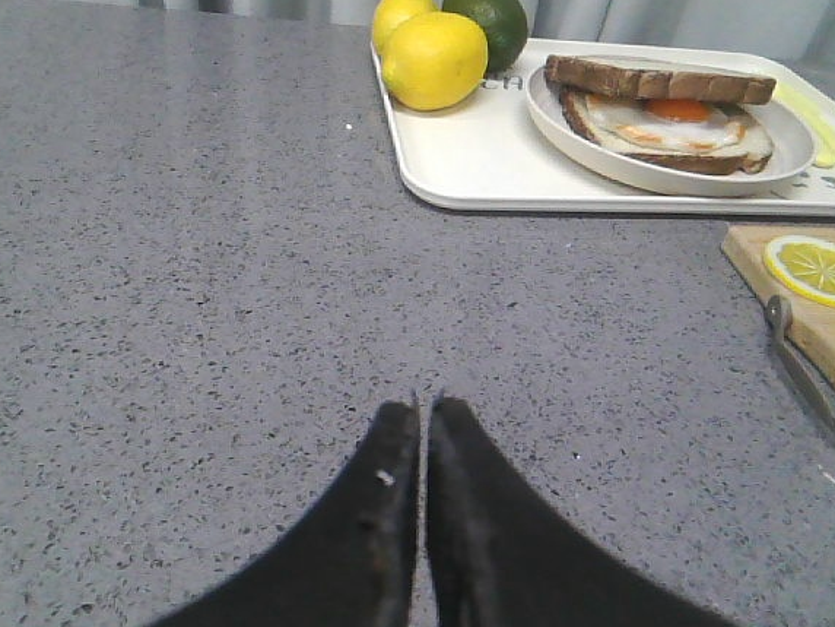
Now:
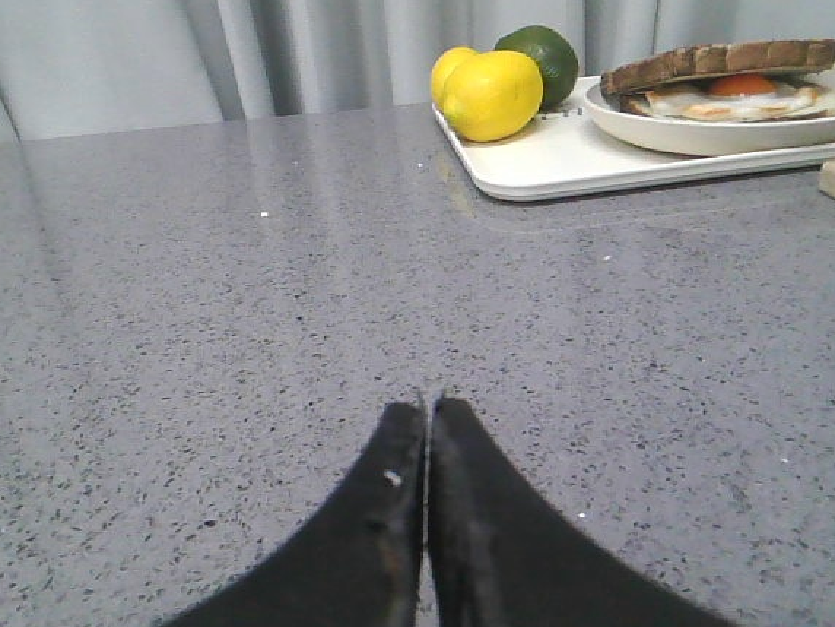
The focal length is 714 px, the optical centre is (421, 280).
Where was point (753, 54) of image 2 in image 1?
[696, 85]
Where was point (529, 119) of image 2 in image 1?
[468, 93]
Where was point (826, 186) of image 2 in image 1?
[728, 249]
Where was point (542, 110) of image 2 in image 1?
[484, 77]
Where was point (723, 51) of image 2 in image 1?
[668, 78]
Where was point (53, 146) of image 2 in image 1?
out of view
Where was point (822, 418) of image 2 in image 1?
[666, 550]
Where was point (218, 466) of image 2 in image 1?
[98, 533]
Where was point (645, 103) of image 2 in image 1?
[584, 105]
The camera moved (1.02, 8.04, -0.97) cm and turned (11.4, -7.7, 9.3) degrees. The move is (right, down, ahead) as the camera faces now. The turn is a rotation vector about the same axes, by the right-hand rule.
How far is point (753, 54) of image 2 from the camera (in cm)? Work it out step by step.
Same point in image 1: (696, 85)
Lens distortion: small
Corrected for the turn = (696, 85) rotated by (-11.4, 7.7, -9.3) degrees = (773, 174)
Shift in y = 174 − 54 = 120 px
Pixels from centre = 174 − 280 = -106 px
Depth = (focal length × move down − pixels from centre × move ahead) / shift = (714 × 8.04 − (-106) × (-0.97)) / 120 = (5740.56 − 102.82) / 120 = 5637.74 / 120 = 47.0 cm
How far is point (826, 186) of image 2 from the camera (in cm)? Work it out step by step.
Same point in image 1: (728, 249)
Lens distortion: small
Corrected for the turn = (728, 249) rotated by (-11.4, 7.7, -9.3) degrees = (853, 333)
Shift in y = 333 − 186 = 147 px
Pixels from centre = 333 − 280 = 53 px
Depth = (focal length × move down − pixels from centre × move ahead) / shift = (714 × 8.04 − 53 × (-0.97)) / 147 = (5740.56 − (-51.41)) / 147 = 5791.97 / 147 = 39.4 cm
